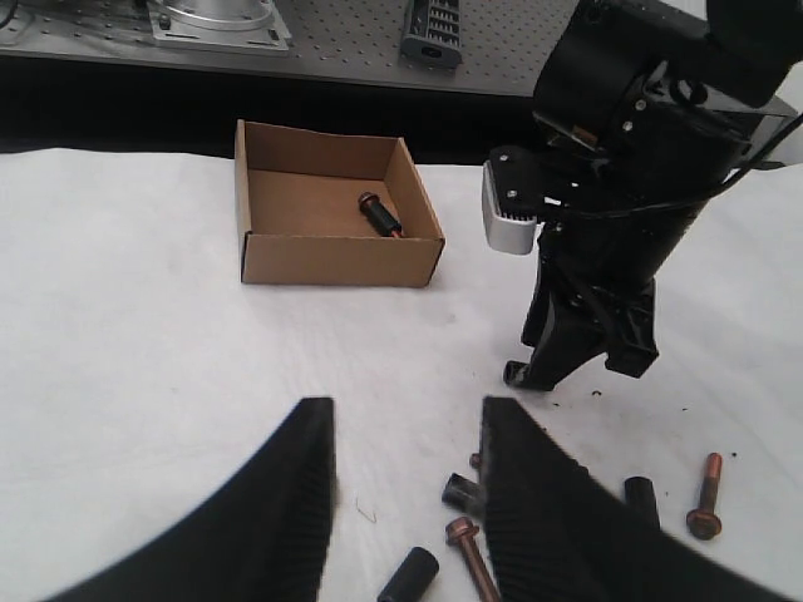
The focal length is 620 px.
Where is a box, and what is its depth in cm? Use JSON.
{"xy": [299, 218], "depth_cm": 52.9}
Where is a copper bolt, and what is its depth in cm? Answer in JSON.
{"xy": [461, 532], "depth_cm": 34.6}
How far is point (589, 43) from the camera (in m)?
0.299
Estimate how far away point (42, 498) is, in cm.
31.6
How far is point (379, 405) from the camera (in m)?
0.409
